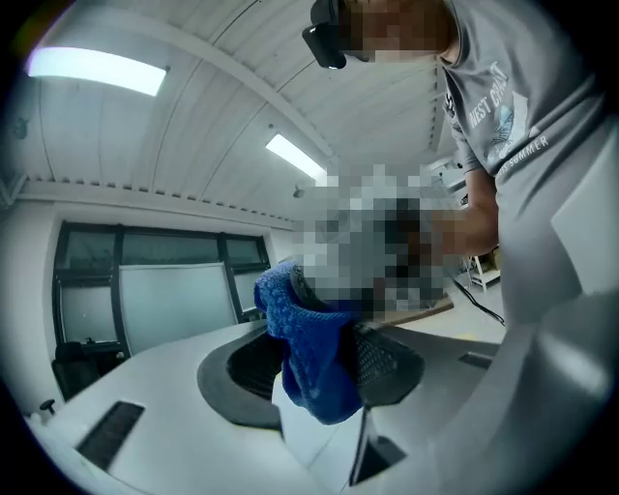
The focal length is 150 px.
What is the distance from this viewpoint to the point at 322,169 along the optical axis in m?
1.810

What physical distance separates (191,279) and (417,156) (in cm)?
497.5

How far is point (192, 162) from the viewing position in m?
1.347

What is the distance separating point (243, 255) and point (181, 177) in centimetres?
183.6

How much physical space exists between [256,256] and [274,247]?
0.473 m

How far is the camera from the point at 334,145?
6.191 feet

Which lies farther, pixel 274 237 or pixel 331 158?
pixel 274 237

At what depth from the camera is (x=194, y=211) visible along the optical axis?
189.4cm

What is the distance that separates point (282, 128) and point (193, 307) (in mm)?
2719

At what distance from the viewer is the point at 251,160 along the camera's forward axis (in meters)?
1.700

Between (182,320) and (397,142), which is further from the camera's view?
(397,142)

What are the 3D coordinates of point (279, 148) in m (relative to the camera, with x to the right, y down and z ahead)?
(-0.322, -0.997, 1.288)

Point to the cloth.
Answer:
(314, 358)

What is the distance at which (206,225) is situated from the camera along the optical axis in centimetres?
218.4

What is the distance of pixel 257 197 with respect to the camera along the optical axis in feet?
8.180

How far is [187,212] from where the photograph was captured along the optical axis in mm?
1789

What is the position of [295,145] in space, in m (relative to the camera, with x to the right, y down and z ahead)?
(-0.160, -1.049, 1.319)

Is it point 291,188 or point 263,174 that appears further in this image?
point 291,188
